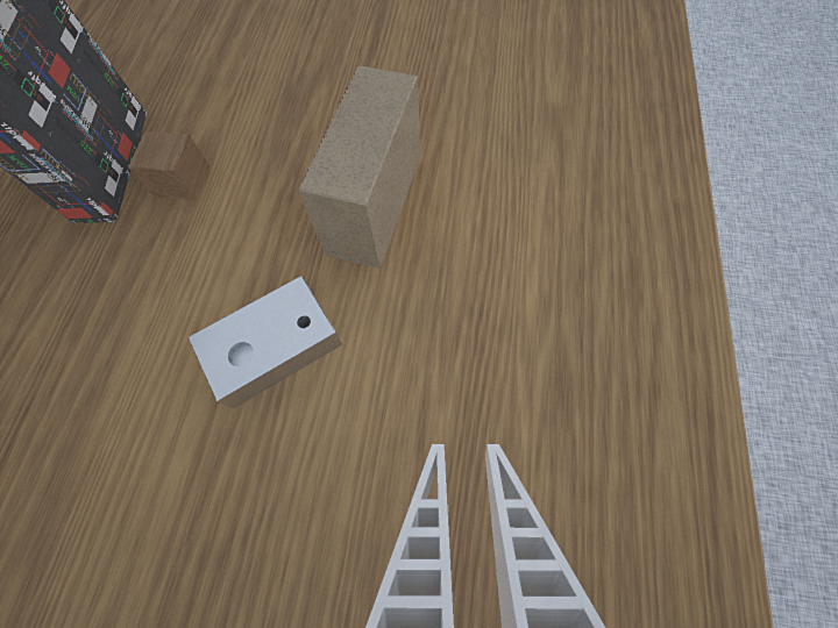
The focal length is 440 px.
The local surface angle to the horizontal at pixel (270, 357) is 0 degrees.
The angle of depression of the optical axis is 67 degrees.
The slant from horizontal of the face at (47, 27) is 90 degrees.
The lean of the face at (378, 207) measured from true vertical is 0 degrees.
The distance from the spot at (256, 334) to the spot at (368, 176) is 0.09 m.
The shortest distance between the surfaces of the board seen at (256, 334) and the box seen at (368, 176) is 0.02 m.
